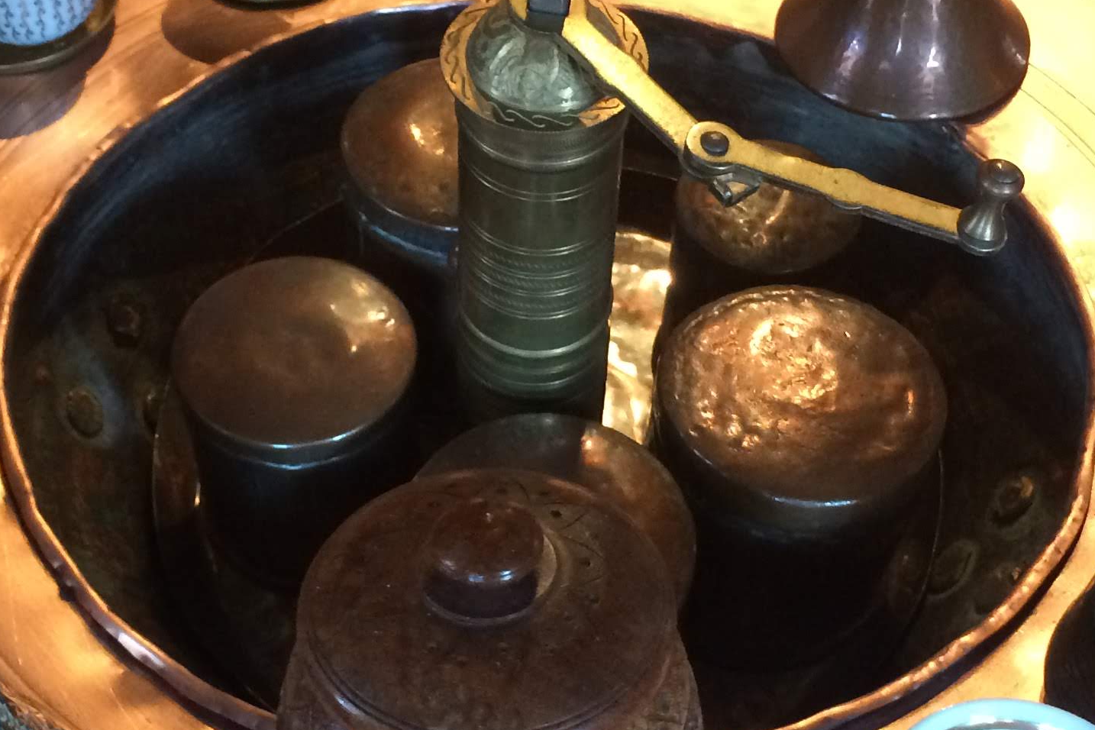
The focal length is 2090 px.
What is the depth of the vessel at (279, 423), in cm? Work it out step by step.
Edges: (293, 256), (293, 591)
Physical size ≈ 10.4 cm
Size in the image = 591 - 256 = 335 px
Distance from the camera = focal length × physical size / size in the image = 2090 × 10.4 / 335 = 64.9 cm
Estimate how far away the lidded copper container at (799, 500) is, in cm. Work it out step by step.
Edges: (794, 285), (794, 667)
Physical size ≈ 11.5 cm
Size in the image = 667 - 285 = 382 px
Distance from the camera = focal length × physical size / size in the image = 2090 × 11.5 / 382 = 62.9 cm
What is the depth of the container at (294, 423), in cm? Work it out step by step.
Edges: (292, 257), (294, 591)
Physical size ≈ 10.4 cm
Size in the image = √((294 - 292)² + (591 - 257)²) = 334 px
Distance from the camera = focal length × physical size / size in the image = 2090 × 10.4 / 334 = 65.1 cm
